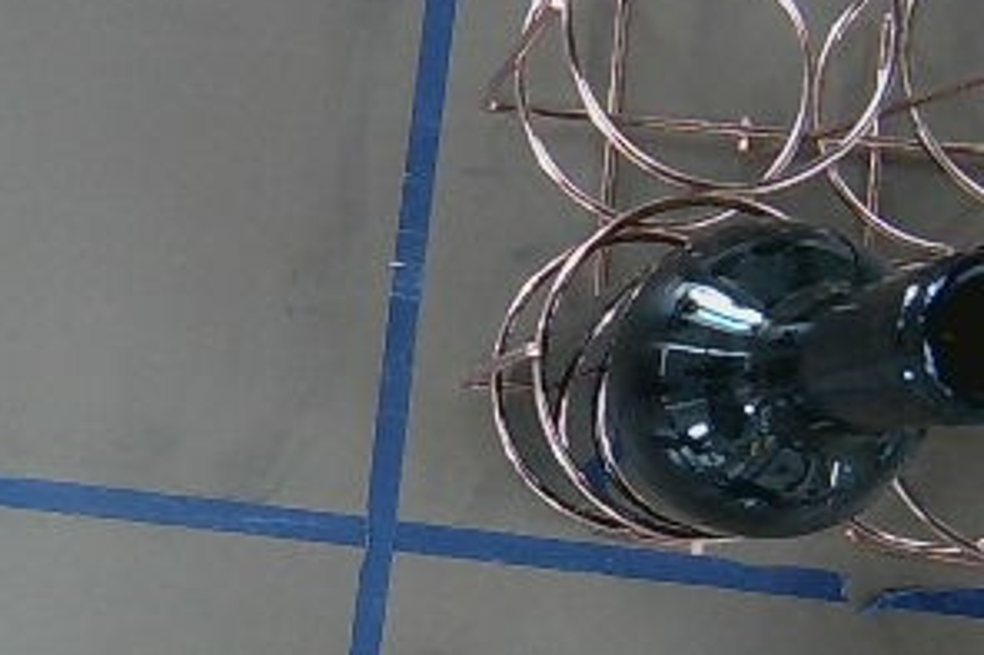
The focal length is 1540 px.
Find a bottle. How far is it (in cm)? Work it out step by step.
Location: (782, 367)
Opposite edges: (814, 531), (856, 248)
Size in the image = √((856 - 814)² + (531 - 248)²) = 286 px
Real size ≈ 6.2 cm
Depth = focal length × real size / size in the image = 1540 × 6.2 / 286 = 33.4 cm
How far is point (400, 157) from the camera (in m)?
0.49
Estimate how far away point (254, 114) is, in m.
0.49
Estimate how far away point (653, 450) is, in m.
0.34
